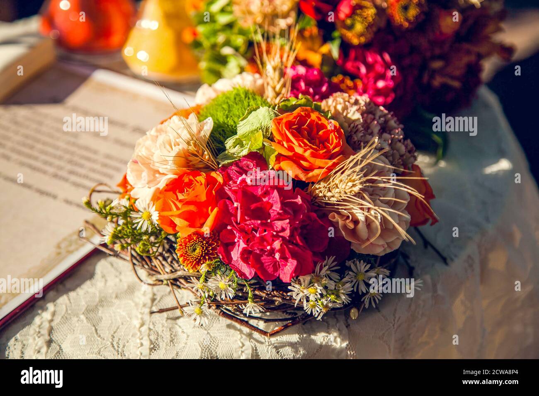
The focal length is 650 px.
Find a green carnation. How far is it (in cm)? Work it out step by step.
Location: (229, 113)
Endpoints: (210, 139), (251, 91)
Size in the image = sqrt((251 - 210)^2 + (139 - 91)^2) = 63 px
Real size ≈ 5.4 cm
Depth = focal length * real size / size in the image = 650 * 5.4 / 63 = 55.7 cm
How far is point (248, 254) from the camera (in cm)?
49.5
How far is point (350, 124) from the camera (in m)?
0.548
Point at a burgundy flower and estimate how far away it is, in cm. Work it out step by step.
Location: (267, 224)
Endpoints: (233, 162), (297, 276)
Size in the image = sqrt((297 - 233)^2 + (276 - 162)^2) = 131 px
Real size ≈ 9.9 cm
Depth = focal length * real size / size in the image = 650 * 9.9 / 131 = 49.1 cm
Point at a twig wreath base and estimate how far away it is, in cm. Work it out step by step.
Location: (226, 309)
Endpoints: (81, 238), (359, 311)
Size in the image = sqrt((359 - 81)^2 + (311 - 238)^2) = 287 px
Real size ≈ 24.1 cm
Depth = focal length * real size / size in the image = 650 * 24.1 / 287 = 54.6 cm
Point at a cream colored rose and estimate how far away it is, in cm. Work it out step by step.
Location: (372, 219)
Endpoints: (365, 254), (387, 160)
Size in the image = sqrt((387 - 365)^2 + (254 - 160)^2) = 97 px
Real size ≈ 7.6 cm
Depth = focal length * real size / size in the image = 650 * 7.6 / 97 = 50.9 cm
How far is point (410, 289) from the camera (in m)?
0.585
